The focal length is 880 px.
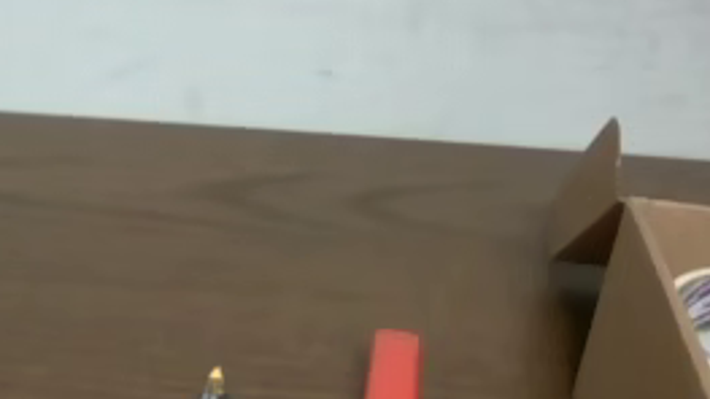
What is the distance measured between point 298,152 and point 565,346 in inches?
9.48

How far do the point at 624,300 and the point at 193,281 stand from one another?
0.22 m

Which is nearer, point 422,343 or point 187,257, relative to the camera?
point 422,343

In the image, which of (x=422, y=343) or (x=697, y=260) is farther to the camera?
(x=422, y=343)

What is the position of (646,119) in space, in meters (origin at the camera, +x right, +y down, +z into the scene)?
(0.203, -0.054, 0.624)

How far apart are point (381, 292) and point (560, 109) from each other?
23.7 centimetres

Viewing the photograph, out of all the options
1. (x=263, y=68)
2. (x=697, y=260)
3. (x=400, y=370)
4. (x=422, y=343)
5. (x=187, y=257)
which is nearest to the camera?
(x=400, y=370)

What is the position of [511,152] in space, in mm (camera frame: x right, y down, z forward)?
(109, -31, 623)

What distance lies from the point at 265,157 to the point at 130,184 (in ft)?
0.31

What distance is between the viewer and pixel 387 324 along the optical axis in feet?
1.39

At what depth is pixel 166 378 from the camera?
0.37 metres

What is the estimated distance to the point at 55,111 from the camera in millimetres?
609

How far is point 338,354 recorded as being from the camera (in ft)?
1.31

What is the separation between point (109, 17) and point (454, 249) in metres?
0.27

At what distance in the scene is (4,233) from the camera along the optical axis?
18.45 inches

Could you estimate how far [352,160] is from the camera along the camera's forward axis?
0.59m

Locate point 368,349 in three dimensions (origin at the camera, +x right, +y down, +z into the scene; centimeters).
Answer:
(0.6, 7.0, 40.5)

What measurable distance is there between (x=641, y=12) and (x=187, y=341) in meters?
0.38

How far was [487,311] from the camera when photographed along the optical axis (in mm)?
443

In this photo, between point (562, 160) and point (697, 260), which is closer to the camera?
point (697, 260)

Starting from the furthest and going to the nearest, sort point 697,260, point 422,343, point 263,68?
point 263,68 → point 422,343 → point 697,260

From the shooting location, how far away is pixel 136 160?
559 mm

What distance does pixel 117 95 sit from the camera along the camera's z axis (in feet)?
1.98
